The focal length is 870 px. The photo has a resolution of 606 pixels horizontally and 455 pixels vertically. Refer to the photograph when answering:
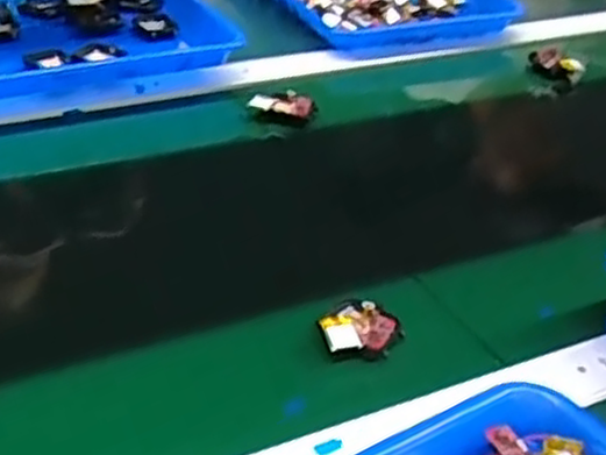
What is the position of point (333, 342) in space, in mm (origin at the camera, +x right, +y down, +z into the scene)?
(17, 66, 501)

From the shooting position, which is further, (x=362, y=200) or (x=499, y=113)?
(x=362, y=200)

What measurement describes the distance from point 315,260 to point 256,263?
0.408 feet

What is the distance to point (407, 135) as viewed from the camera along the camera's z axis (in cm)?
153.7

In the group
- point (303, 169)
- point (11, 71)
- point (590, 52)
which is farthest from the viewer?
point (303, 169)

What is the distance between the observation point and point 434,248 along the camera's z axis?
1551 mm

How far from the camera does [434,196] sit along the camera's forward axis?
1528 mm

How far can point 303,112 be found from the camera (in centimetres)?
74.0

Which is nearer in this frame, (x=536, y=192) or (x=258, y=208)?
(x=536, y=192)

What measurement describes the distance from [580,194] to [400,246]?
0.37m

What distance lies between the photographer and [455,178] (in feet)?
4.89

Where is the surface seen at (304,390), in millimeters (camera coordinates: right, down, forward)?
(0, 95, 507)

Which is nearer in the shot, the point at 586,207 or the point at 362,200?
the point at 586,207

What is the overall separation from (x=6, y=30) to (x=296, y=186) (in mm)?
941

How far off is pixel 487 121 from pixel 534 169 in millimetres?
108

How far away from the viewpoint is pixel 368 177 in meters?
1.59

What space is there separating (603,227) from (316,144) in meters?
0.56

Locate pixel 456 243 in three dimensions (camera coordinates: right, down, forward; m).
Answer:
(0.266, 0.028, 1.523)

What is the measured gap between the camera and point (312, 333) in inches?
20.20

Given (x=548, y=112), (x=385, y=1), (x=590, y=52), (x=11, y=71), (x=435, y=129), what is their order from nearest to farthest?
(x=11, y=71)
(x=385, y=1)
(x=590, y=52)
(x=548, y=112)
(x=435, y=129)

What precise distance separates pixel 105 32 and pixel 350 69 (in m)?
0.24

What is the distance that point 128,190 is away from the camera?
915mm

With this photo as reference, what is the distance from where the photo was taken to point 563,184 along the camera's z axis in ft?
4.37
